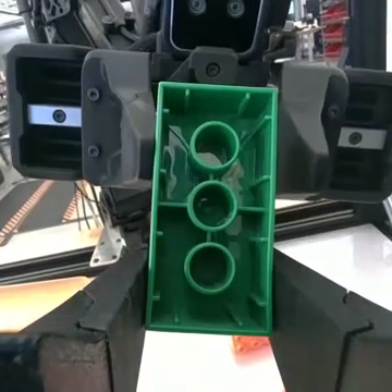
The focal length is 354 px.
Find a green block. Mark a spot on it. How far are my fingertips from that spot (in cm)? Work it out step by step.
Where the fingertips would meet: at (204, 260), depth ≈ 11.0 cm
Green block: at (212, 206), depth ≈ 10.0 cm
Forward = object depth - fingertip depth = 10.0 - 11.0 = -1.0 cm
Right of the fingertips ≈ 0.1 cm
Down from the fingertips ≈ -1.7 cm
Straight-line distance = √(forward² + right² + down²) = √((-1.0)² + 0.1² + (-1.7)²) = 2.0 cm
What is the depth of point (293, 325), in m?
0.08
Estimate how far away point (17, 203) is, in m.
3.45
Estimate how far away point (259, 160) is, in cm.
10.1
